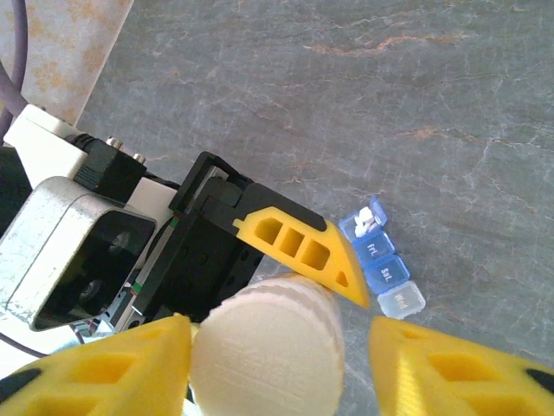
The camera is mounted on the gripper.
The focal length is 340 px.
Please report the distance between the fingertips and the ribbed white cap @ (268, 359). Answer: Close to 0.9 cm.
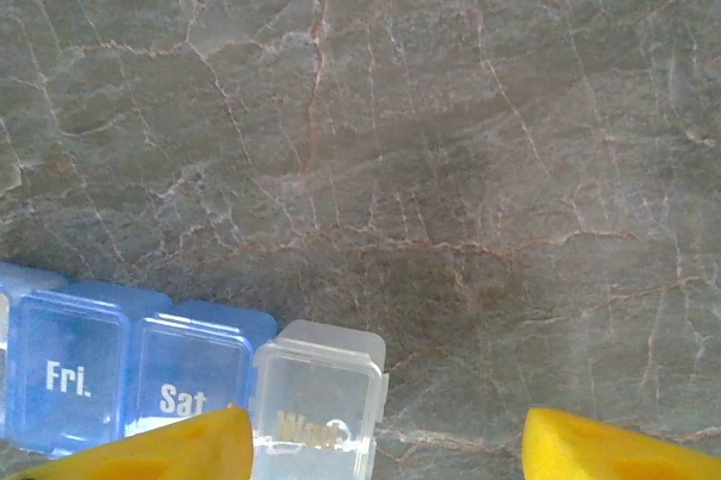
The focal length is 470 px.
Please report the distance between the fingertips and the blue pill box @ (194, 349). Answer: Close to 4.6 cm.
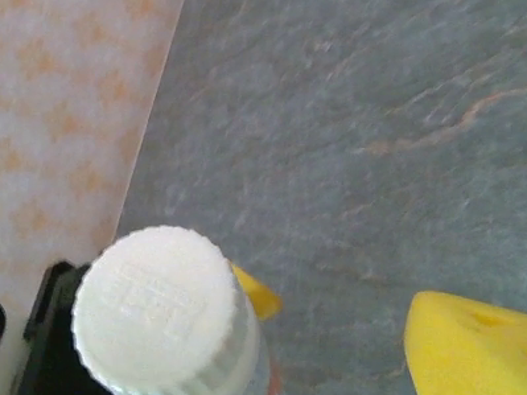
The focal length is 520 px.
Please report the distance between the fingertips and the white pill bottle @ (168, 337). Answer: Close to 2.8 cm.
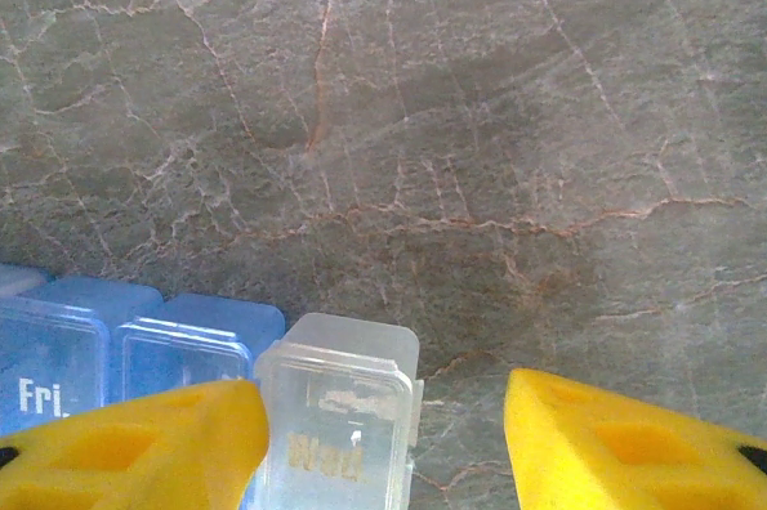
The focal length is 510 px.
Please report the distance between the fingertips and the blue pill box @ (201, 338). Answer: Close to 3.3 cm.
